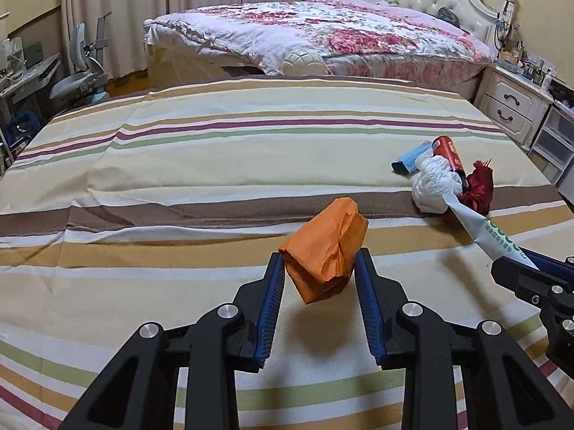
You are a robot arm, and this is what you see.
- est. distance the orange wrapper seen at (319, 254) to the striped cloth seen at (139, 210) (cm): 15.4
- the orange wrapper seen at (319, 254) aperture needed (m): 0.032
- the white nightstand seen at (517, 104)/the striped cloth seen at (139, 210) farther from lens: white nightstand
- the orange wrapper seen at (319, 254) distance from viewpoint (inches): 4.5
